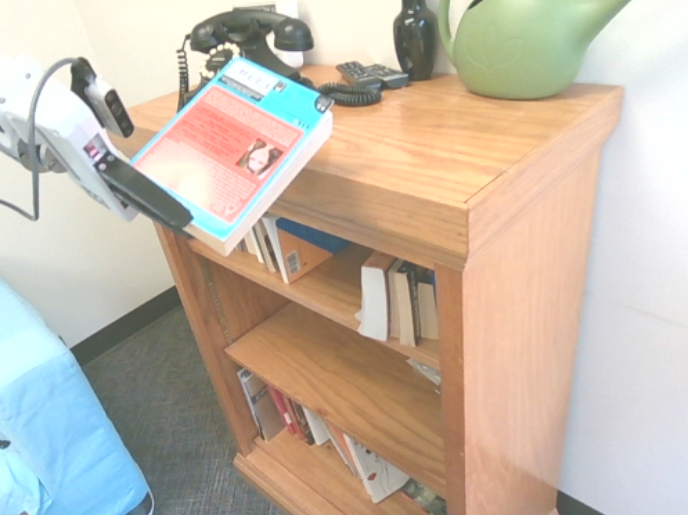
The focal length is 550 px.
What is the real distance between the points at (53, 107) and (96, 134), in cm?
5.3
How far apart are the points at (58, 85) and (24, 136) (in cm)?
7.6
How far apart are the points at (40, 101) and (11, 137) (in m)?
0.08
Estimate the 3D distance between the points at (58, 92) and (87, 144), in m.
0.06
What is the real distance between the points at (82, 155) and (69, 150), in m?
0.01
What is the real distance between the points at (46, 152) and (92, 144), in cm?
6.5
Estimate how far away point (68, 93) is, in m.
0.47
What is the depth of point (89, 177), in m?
0.54
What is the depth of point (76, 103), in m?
0.46
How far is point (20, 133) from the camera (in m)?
0.51
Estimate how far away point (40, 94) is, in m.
0.47
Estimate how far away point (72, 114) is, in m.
0.46
